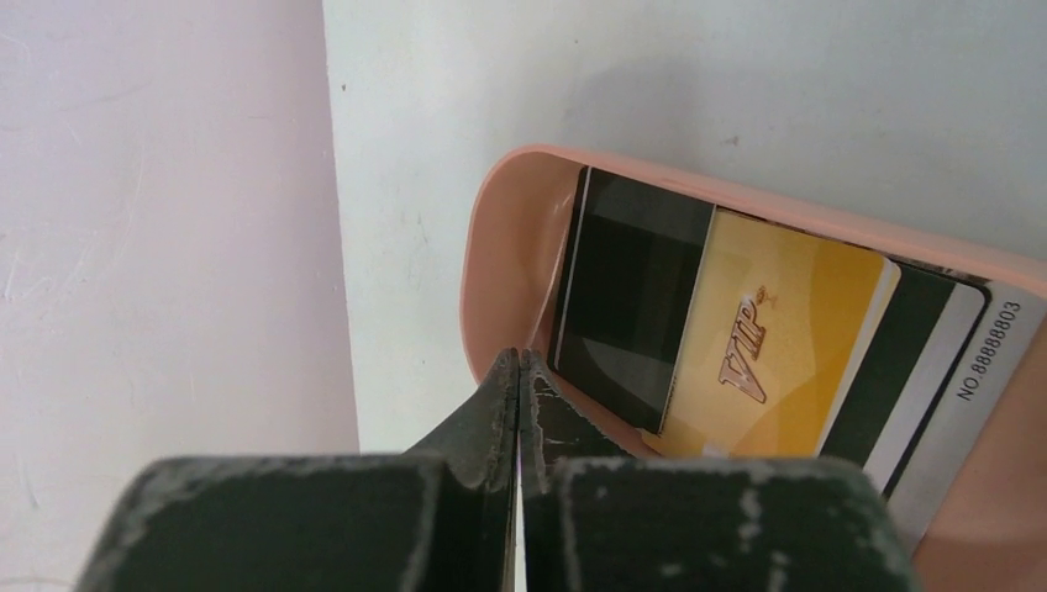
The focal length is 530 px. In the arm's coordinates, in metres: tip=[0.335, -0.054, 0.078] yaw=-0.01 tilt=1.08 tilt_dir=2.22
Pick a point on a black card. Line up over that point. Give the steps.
Black card: pixel (624, 308)
Where the gripper would land: (631, 338)
Error right in the image ≈ -0.003 m
Error up in the image ≈ 0.010 m
Image right, in the arm's axes = (cos(yaw), sin(yaw)) = (cos(-0.01), sin(-0.01)) = (1.000, -0.010)
Image up, in the arm's axes = (-sin(yaw), cos(yaw)) = (0.010, 1.000)
Move = error right * image right + error up * image up = -0.003 * (1.000, -0.010) + 0.010 * (0.010, 1.000) = (-0.003, 0.010) m
Goal = tip + move = (0.335, -0.054) + (-0.003, 0.010) = (0.332, -0.044) m
Length of the move = sqrt((-0.003)^2 + 0.010^2) = 0.010 m
Already lined up (within 0.02 m)? 0.010 < 0.02, so yes
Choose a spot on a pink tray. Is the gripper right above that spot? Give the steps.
Pink tray: pixel (494, 265)
Where the gripper would land: (631, 338)
Error right in the image ≈ -0.047 m
Error up in the image ≈ 0.025 m
Image right, in the arm's axes = (cos(yaw), sin(yaw)) = (cos(-0.01), sin(-0.01)) = (1.000, -0.010)
Image up, in the arm's axes = (-sin(yaw), cos(yaw)) = (0.010, 1.000)
Move = error right * image right + error up * image up = -0.047 * (1.000, -0.010) + 0.025 * (0.010, 1.000) = (-0.047, 0.025) m
Goal = tip + move = (0.335, -0.054) + (-0.047, 0.025) = (0.288, -0.029) m
Length of the move = sqrt((-0.047)^2 + 0.025^2) = 0.053 m
Lined up (within 0.02 m)? 0.053 >= 0.02, so no
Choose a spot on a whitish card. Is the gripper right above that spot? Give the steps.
Whitish card: pixel (976, 358)
Where the gripper would land: (631, 338)
Error right in the image ≈ 0.090 m
Error up in the image ≈ 0.007 m, ignoring height (the point only appears below the landing spot because of the viewpoint)
Image right, in the arm's axes = (cos(yaw), sin(yaw)) = (cos(-0.01), sin(-0.01)) = (1.000, -0.010)
Image up, in the arm's axes = (-sin(yaw), cos(yaw)) = (0.010, 1.000)
Move = error right * image right + error up * image up = 0.090 * (1.000, -0.010) + 0.007 * (0.010, 1.000) = (0.090, 0.006) m
Goal = tip + move = (0.335, -0.054) + (0.090, 0.006) = (0.425, -0.048) m
Length of the move = sqrt(0.090^2 + 0.006^2) = 0.090 m
Lined up (within 0.02 m)? 0.090 >= 0.02, so no
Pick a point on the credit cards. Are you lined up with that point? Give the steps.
Credit cards: pixel (741, 333)
Where the gripper would land: (631, 338)
Error right in the image ≈ 0.037 m
Error up in the image ≈ 0.006 m
Image right, in the arm's axes = (cos(yaw), sin(yaw)) = (cos(-0.01), sin(-0.01)) = (1.000, -0.010)
Image up, in the arm's axes = (-sin(yaw), cos(yaw)) = (0.010, 1.000)
Move = error right * image right + error up * image up = 0.037 * (1.000, -0.010) + 0.006 * (0.010, 1.000) = (0.037, 0.006) m
Goal = tip + move = (0.335, -0.054) + (0.037, 0.006) = (0.372, -0.048) m
Length of the move = sqrt(0.037^2 + 0.006^2) = 0.037 m
Lined up (within 0.02 m)? 0.037 >= 0.02, so no
